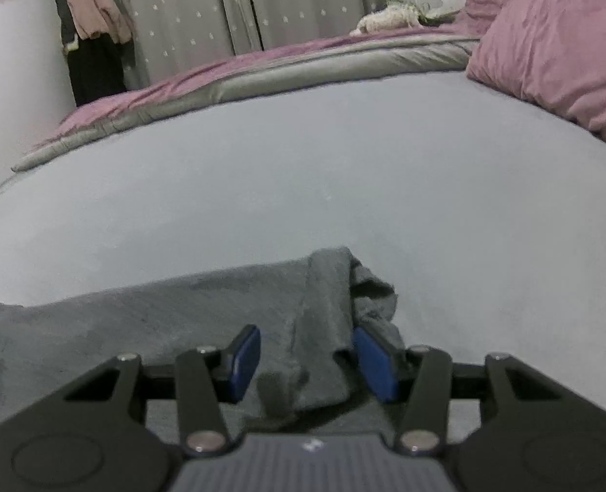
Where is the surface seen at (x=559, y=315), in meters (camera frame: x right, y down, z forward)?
(0.150, 0.041, 0.171)

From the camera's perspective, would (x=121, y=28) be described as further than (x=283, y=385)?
Yes

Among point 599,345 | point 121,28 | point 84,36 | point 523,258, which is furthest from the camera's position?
point 121,28

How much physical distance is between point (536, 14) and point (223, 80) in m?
0.782

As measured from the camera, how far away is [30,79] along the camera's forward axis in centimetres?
163.9

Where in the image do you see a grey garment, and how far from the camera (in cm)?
(159, 323), 19.8 cm

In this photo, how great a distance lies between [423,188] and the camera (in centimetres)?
32.2

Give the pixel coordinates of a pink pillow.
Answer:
[597, 41]

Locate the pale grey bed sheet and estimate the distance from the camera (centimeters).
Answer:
(305, 187), 37.3 centimeters

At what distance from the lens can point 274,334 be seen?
7.07 inches

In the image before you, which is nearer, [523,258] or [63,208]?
[523,258]

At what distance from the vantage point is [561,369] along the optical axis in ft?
0.473

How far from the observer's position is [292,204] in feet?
1.139

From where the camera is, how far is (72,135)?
3.448 feet

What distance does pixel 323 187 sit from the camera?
1.194 ft

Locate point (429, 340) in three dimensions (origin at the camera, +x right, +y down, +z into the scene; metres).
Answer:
(0.069, 0.052, 0.186)

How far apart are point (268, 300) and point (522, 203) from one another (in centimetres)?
22.8

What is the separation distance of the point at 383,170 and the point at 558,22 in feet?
1.252

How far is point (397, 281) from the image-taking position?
230 mm

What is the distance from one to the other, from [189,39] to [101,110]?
4.286 feet
